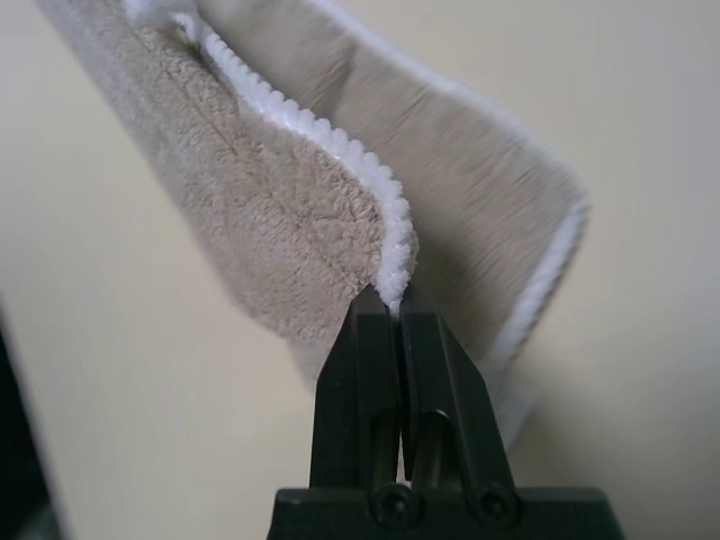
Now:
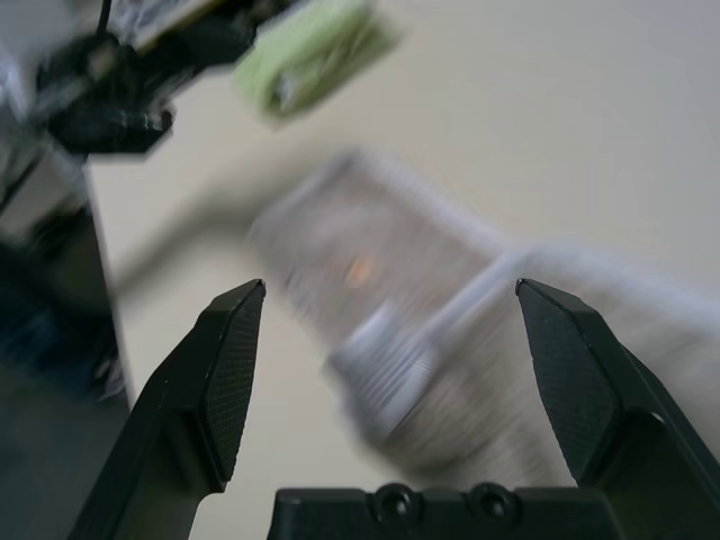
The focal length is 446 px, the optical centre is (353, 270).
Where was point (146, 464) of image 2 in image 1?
on the gripper
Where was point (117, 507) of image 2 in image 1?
on the gripper
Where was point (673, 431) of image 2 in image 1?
on the gripper
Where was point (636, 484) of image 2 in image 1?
on the gripper
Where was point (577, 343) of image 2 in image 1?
on the gripper
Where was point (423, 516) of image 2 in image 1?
on the gripper
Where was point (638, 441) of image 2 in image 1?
on the gripper
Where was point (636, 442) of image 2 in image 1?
on the gripper
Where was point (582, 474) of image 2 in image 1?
on the gripper
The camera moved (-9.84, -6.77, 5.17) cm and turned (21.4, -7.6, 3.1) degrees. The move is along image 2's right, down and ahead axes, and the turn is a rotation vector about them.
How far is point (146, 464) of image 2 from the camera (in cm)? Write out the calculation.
In image 1: it moves with the camera, so can't triangulate
Depth ~ 7.1 cm
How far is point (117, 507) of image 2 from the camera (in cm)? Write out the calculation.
In image 1: it moves with the camera, so can't triangulate
Depth ~ 6.4 cm
